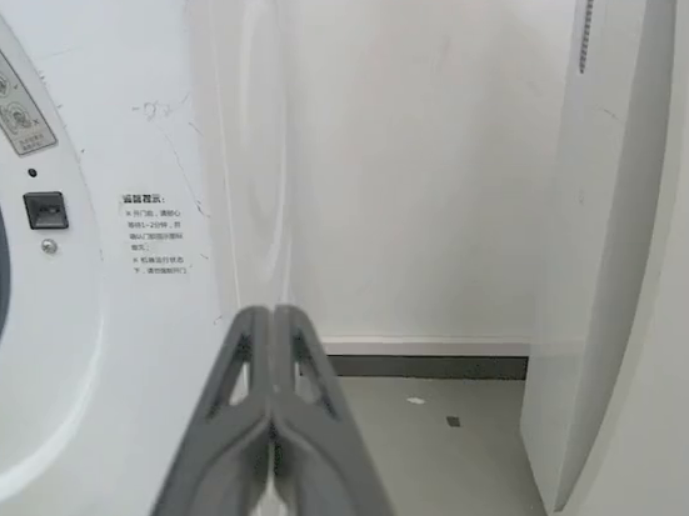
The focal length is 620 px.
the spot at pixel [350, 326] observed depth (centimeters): 97
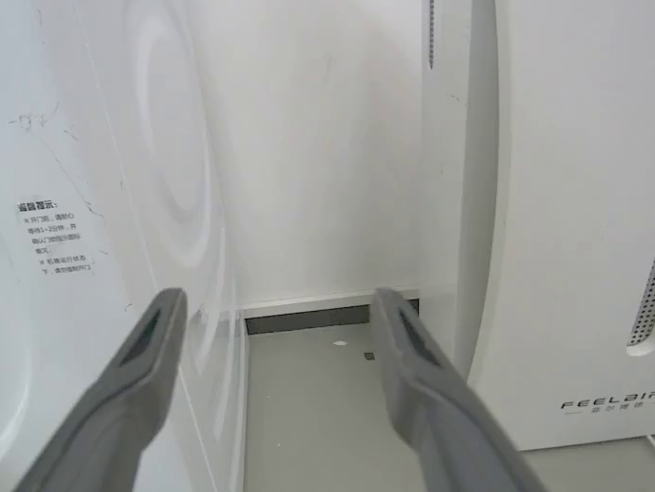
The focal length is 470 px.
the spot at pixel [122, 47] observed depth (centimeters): 33
